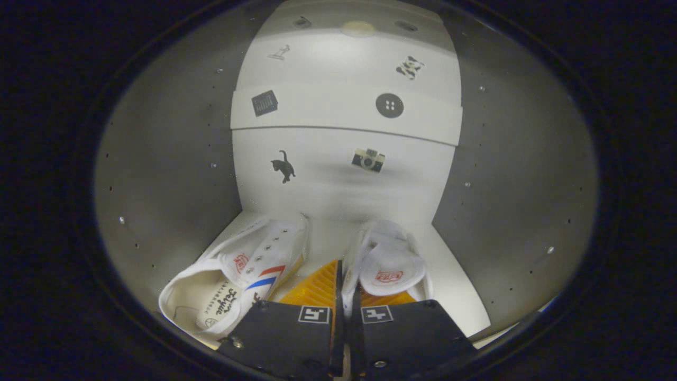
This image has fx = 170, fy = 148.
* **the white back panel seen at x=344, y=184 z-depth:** 0.244 metres
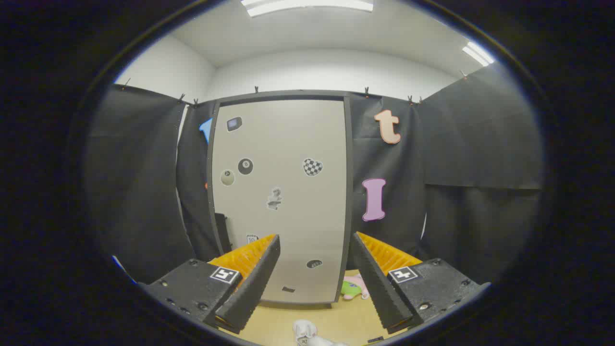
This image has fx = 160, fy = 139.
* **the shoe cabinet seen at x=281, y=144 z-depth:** 0.372 metres
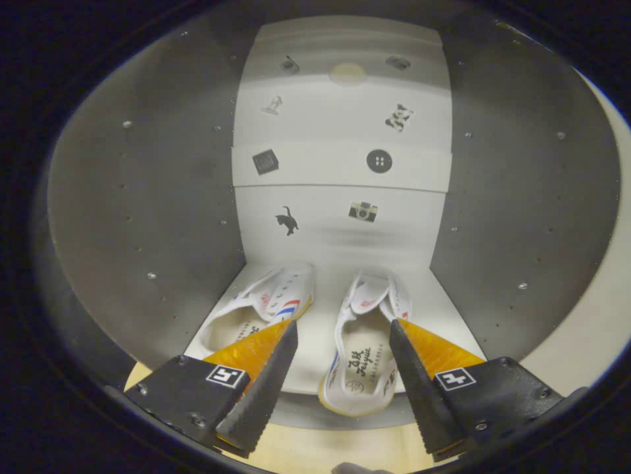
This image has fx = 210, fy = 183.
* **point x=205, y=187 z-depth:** 0.242 metres
